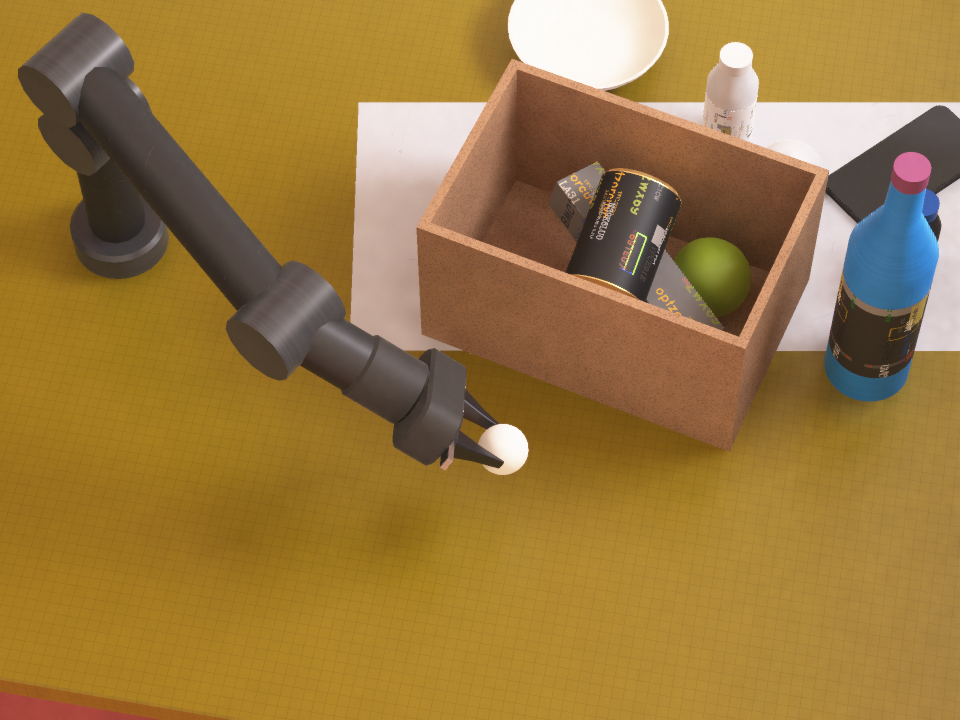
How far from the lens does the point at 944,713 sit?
2.12 m

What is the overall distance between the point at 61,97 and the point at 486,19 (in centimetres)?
53.3

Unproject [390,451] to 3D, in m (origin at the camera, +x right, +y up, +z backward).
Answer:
(-0.079, -0.081, -2.254)

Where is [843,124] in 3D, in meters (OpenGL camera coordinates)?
(0.348, 0.225, -2.441)

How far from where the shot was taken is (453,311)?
2.26m

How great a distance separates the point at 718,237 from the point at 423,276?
11.43 inches

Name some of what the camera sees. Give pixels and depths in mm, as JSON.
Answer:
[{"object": "bottle", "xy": [732, 93], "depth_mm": 2337}, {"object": "phone", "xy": [875, 163], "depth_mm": 2406}]

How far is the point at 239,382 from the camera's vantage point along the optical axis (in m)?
2.29

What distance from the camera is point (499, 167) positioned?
7.643ft

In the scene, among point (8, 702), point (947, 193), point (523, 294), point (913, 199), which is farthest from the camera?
point (8, 702)

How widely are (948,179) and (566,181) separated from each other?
384mm

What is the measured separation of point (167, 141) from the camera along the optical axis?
2.12m

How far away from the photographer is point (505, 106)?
227.2 cm

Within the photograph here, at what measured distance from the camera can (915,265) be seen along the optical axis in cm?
211.1

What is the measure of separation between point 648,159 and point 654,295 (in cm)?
13.5

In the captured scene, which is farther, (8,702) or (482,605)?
(8,702)

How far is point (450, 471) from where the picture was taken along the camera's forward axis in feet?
7.36

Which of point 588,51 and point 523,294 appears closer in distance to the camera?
point 523,294
